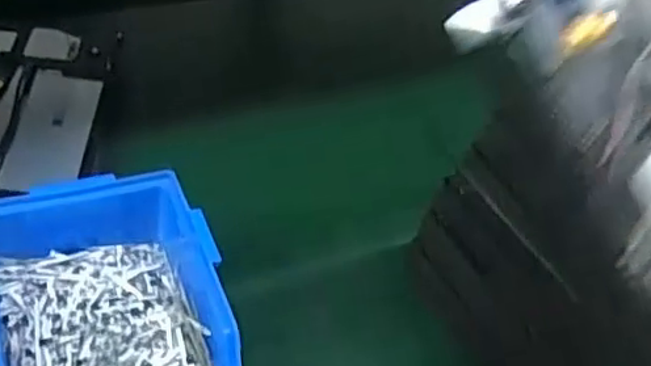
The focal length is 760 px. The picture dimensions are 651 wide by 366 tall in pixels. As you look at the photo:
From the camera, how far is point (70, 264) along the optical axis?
0.440m

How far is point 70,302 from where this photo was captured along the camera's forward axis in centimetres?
41.3

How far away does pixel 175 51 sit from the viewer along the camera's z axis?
759 millimetres

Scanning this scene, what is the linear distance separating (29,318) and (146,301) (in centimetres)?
6.6

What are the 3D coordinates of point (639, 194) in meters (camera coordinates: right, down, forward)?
(0.077, 0.003, 0.201)

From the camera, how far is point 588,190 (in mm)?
197

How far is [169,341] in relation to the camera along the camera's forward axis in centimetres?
40.8

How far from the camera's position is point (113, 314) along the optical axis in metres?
0.412

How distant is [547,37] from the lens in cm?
20.9

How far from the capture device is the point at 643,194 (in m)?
0.201

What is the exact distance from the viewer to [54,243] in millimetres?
441

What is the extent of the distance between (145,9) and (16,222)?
371 millimetres

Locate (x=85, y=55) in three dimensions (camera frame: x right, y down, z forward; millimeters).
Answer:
(-193, -102, 587)

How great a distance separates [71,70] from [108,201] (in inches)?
6.98

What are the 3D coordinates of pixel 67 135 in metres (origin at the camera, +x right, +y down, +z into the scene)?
(-0.186, -0.034, 0.521)

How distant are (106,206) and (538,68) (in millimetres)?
305
